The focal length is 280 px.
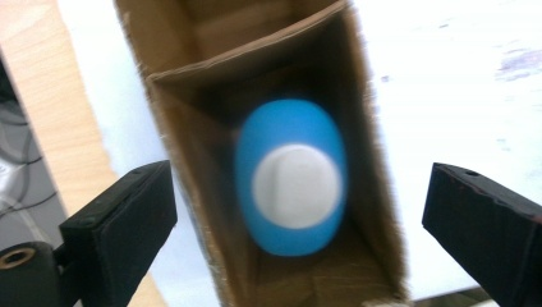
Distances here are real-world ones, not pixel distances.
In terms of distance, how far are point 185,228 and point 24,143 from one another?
1040 millimetres

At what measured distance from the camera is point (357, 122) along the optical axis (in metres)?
0.154

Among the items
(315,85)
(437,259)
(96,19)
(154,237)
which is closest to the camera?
(154,237)

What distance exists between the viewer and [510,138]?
293 millimetres

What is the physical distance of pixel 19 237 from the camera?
1.038 m

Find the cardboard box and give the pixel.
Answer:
[372, 159]

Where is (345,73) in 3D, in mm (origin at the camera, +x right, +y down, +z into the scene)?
(42, -46, 157)

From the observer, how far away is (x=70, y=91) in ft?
1.010

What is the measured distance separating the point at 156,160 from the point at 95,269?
26.4 cm

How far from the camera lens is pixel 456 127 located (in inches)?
11.58

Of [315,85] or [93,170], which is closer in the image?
[315,85]

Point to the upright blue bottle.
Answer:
(290, 186)

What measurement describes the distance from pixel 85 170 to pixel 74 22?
16.2 centimetres

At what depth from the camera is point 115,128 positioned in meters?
0.305

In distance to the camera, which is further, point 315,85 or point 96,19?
point 96,19

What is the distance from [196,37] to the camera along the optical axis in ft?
0.901

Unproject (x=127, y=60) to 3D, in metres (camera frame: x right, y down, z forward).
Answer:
(-0.153, -0.100, 0.294)

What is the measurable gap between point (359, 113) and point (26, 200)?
1306 mm

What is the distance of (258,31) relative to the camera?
0.279 meters
